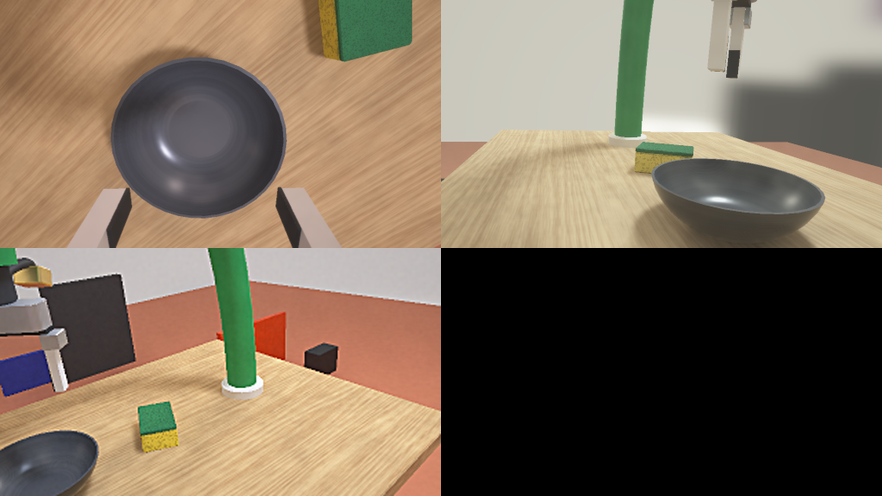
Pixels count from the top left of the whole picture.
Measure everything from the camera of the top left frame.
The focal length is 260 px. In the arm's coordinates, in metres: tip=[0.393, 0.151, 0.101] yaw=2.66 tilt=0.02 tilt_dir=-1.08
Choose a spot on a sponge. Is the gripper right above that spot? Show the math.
Sponge: at (365, 21)
Spot straight below the gripper: (205, 115)
Gap right in the picture ≈ 0.133 m
Gap up in the picture ≈ 0.092 m
Picture right, in the arm's axes = (cos(yaw), sin(yaw)) = (cos(2.66), sin(2.66)) = (-0.886, 0.463)
Picture up, in the arm's axes = (-sin(yaw), cos(yaw)) = (-0.463, -0.886)
Move = gap right × picture right + gap up × picture up = 0.133 × (-0.886, 0.463) + 0.092 × (-0.463, -0.886) = (-0.160, -0.020) m
Goal = tip + move = (0.393, 0.151) + (-0.160, -0.020) = (0.233, 0.131) m
Length of the move = √((-0.160)² + (-0.020)²) = 0.161 m
Lined up (within 0.02 m)? 0.161 ≥ 0.02, so no
